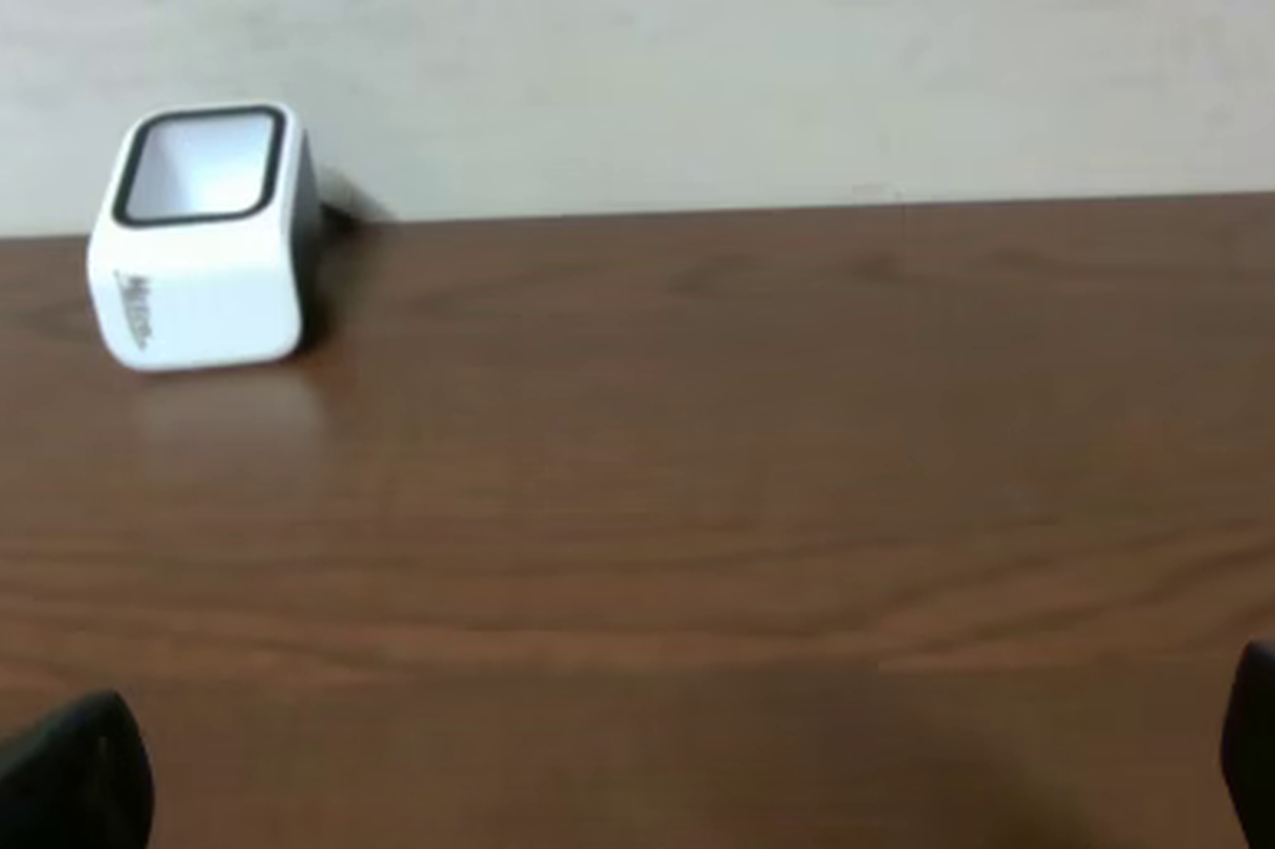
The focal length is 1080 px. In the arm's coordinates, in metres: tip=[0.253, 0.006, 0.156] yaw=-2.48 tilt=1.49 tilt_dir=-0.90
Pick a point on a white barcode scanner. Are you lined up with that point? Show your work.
White barcode scanner: at (209, 219)
Spot straight below the gripper: below the picture
Gap right in the picture: about -0.203 m
Gap up in the picture: about 0.372 m
Picture right, in the arm's axes = (cos(yaw), sin(yaw)) = (cos(-2.48), sin(-2.48)) = (-0.789, -0.614)
Picture up, in the arm's axes = (-sin(yaw), cos(yaw)) = (0.614, -0.789)
Move = gap right * picture right + gap up * picture up = -0.203 * (-0.789, -0.614) + 0.372 * (0.614, -0.789) = (0.389, -0.169) m
Goal = tip + move = (0.253, 0.006) + (0.389, -0.169) = (0.642, -0.163) m
Distance to move = sqrt(0.389^2 + (-0.169)^2) = 0.424 m
Lined up (within 0.02 m)? 0.424 >= 0.02, so no
